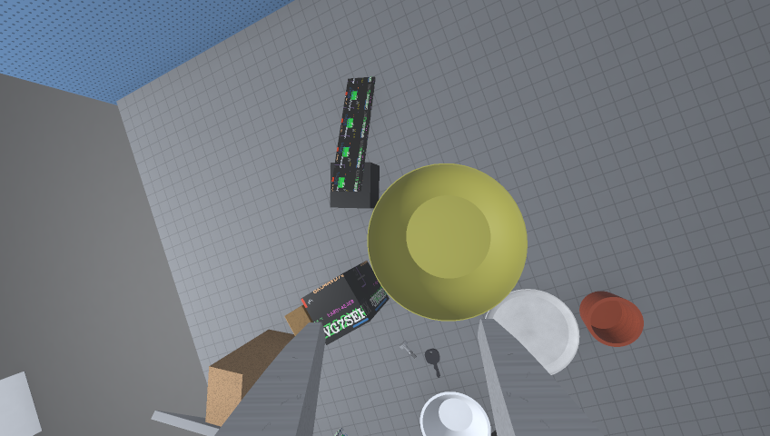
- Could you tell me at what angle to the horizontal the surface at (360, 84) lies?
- 20°
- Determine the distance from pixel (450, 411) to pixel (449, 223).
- 298 mm
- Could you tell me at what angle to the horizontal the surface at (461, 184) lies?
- 49°
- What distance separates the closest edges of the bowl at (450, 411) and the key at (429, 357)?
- 26 mm
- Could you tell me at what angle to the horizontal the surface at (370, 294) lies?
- 90°
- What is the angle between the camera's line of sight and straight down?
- 14°
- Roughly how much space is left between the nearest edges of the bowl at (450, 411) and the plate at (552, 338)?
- 64 mm
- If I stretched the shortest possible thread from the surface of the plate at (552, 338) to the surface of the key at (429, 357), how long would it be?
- 76 mm
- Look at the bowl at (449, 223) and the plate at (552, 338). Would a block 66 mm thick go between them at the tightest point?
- no
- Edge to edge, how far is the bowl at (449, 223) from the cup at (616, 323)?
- 106 mm
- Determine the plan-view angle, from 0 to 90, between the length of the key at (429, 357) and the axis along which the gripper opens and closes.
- 74°
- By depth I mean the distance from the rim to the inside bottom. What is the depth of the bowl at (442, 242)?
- 83 mm
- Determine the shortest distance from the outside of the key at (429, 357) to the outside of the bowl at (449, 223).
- 92 mm
